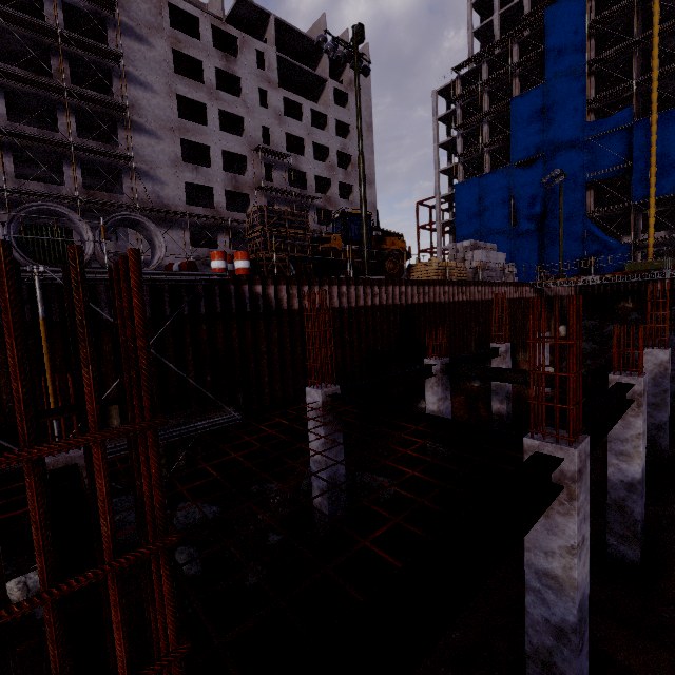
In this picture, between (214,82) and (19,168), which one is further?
(214,82)

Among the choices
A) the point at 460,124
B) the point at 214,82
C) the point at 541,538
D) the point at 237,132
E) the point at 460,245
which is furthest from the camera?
the point at 460,124

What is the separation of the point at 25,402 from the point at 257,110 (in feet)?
147

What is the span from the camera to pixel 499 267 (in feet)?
83.6

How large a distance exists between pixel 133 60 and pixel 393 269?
30649mm

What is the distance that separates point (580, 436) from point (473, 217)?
49876 millimetres

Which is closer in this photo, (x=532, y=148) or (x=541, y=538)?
(x=541, y=538)

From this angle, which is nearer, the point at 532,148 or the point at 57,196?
the point at 57,196

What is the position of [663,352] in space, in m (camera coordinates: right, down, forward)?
(10.36, 0.49, 10.71)

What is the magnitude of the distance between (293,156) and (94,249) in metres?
36.3

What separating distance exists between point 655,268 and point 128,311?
44846 millimetres

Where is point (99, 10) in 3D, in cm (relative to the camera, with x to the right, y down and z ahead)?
(-1957, -2694, 2777)

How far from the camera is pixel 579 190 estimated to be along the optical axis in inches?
1515

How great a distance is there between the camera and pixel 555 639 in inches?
177

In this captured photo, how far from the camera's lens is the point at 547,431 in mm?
4684

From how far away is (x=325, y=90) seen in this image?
44281mm

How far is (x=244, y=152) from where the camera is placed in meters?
36.3

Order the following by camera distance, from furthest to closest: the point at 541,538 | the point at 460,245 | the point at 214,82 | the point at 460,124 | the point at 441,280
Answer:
the point at 460,124
the point at 214,82
the point at 460,245
the point at 441,280
the point at 541,538

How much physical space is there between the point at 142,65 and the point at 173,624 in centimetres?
4160

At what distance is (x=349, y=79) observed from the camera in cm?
4625

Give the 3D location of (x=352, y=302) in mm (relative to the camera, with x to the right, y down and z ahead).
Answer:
(662, -1529, 14609)

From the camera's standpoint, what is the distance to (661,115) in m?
33.0

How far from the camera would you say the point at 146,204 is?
30312 millimetres
